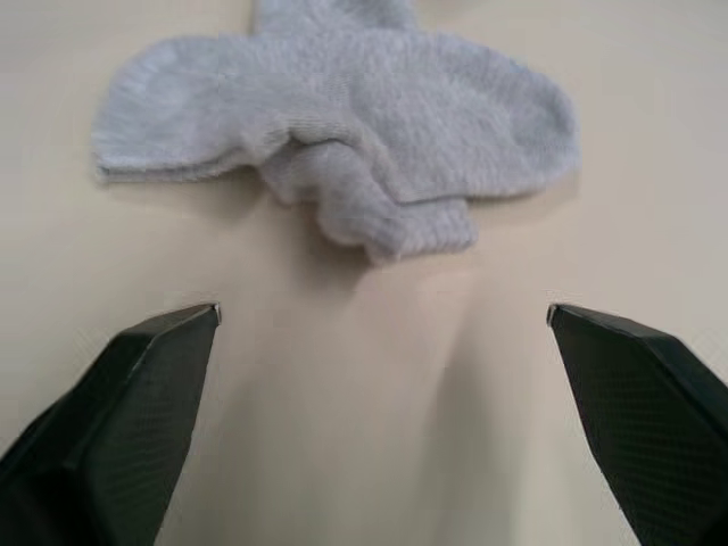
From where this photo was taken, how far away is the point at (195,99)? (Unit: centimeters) 15.6 centimeters
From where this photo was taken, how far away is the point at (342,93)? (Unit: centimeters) 16.6 centimeters
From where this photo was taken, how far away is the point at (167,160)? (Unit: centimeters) 14.1 centimeters
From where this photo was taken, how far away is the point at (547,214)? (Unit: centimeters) 16.1 centimeters
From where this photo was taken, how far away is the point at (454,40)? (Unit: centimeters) 20.4 centimeters
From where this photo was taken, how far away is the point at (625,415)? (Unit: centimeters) 7.4 centimeters
